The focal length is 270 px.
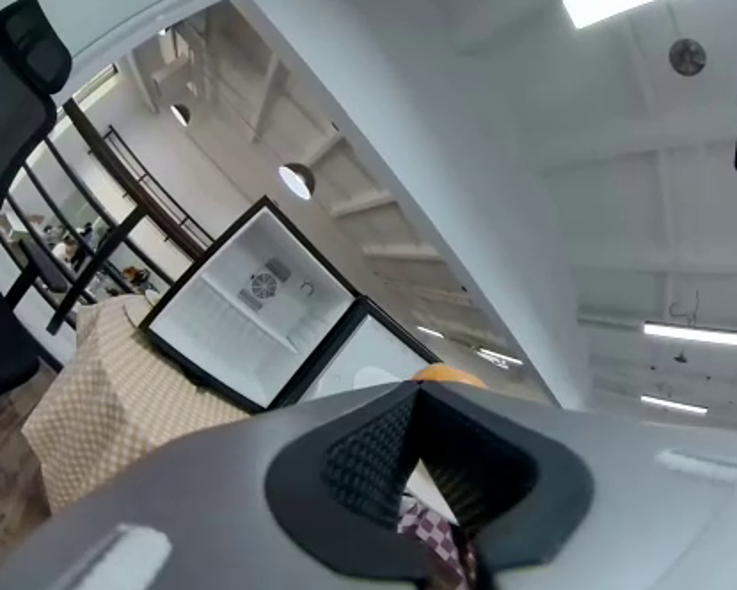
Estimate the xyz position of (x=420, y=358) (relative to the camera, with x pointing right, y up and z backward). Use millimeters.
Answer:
(165, -212, -880)

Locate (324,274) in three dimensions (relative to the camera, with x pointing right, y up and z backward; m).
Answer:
(-0.137, 0.061, -0.834)

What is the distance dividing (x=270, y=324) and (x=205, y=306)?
0.223 meters

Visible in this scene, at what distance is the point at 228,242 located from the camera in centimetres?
64.9

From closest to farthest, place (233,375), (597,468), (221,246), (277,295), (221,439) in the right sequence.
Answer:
(597,468) < (221,439) < (221,246) < (233,375) < (277,295)

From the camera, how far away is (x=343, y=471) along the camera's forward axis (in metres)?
0.073

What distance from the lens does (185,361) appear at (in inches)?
25.75

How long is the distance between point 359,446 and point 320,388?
0.730 m

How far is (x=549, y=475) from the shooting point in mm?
48

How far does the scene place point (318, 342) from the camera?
2.651 ft

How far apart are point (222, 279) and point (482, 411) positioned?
3.002 ft

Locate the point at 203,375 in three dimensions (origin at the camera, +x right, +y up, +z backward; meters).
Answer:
(-0.437, -0.219, -0.680)

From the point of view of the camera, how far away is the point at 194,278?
632 mm

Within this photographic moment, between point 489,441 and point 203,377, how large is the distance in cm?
79.3

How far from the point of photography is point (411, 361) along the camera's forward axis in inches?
34.13

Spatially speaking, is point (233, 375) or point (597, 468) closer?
point (597, 468)

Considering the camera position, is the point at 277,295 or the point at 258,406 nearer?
the point at 258,406

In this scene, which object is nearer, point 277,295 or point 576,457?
point 576,457

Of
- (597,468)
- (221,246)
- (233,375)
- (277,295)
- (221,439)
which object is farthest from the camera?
(277,295)

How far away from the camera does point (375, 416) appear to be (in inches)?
3.41

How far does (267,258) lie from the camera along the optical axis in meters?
0.895

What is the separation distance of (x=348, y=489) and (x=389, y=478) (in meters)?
0.027
